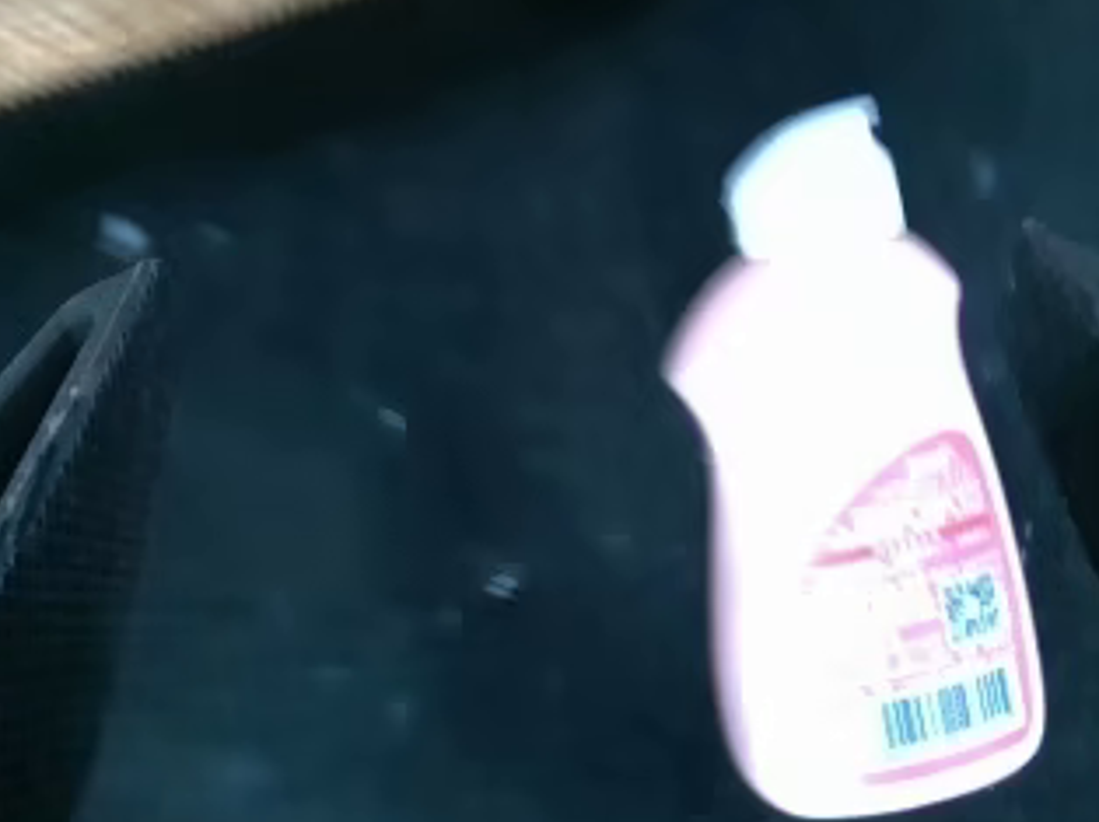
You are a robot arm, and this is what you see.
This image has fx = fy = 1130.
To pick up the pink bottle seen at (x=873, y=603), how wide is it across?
1.8 inches
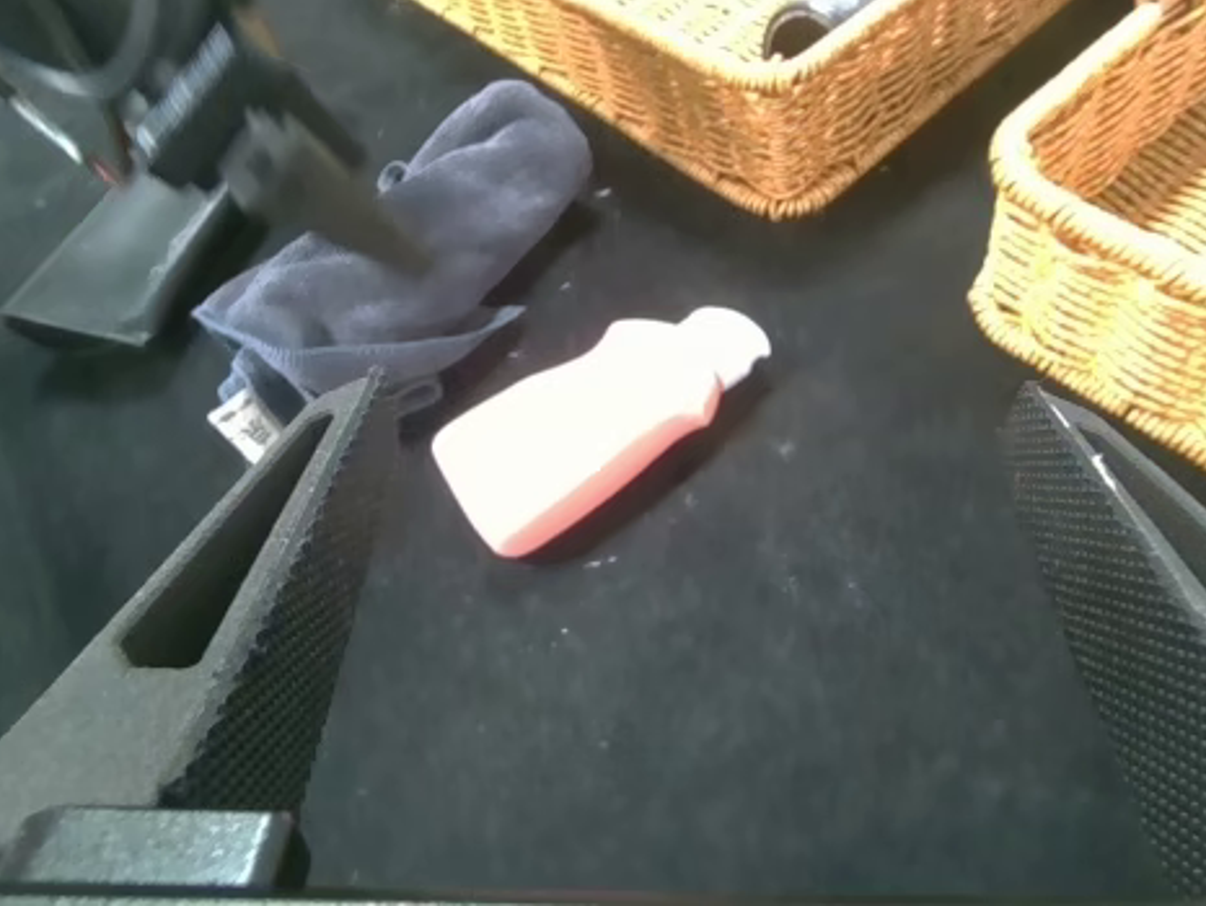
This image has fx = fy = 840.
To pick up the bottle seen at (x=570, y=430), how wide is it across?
1.8 inches
